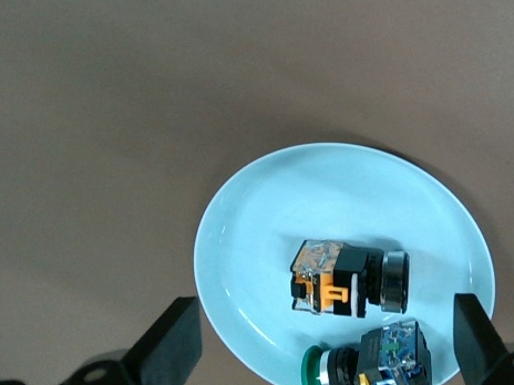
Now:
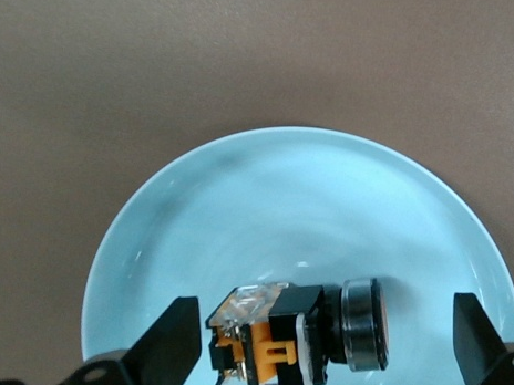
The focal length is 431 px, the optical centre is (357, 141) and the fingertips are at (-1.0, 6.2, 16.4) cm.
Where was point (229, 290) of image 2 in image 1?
[300, 242]
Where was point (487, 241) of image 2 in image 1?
[479, 236]
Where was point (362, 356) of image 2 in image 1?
[391, 304]
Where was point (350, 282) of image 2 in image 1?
[389, 252]
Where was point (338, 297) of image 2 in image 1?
[380, 262]
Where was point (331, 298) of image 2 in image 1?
[375, 262]
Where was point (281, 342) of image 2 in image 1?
[339, 287]
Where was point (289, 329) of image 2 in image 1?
[346, 281]
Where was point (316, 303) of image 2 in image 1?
[365, 266]
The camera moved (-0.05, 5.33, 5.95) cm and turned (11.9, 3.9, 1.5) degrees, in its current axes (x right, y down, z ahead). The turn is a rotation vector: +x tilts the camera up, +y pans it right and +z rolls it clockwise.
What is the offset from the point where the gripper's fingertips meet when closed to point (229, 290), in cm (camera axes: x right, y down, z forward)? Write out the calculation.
In image 1: (300, 242)
Lens distortion: small
With the camera's turn undone = (300, 242) rotated by (-11.9, -3.9, -1.5) degrees = (268, 347)
Shift in y = 347 - 290 = 57 px
Pixels from centre = 347 - 141 = 206 px
Depth = (focal length * move down - pixels from centre * move ahead) / shift = (431 * 5.33 - 206 * 5.95) / 57 = (2297.23 - 1225.7) / 57 = 1071.53 / 57 = 18.8 cm
Right of the camera = (x - centre x) * depth / focal length = (229 - 357) * 18.8 / 431 = -5.6 cm
Down from the camera = (y - centre y) * depth / focal length = (290 - 141) * 18.8 / 431 = 6.5 cm
From the fingertips = (right, down, depth) - fingertips = (-5.6, 6.5, 18.8) - (-1.0, 6.2, 16.4) = (-4.6, 0.3, 2.4) cm
Between the fingers? no
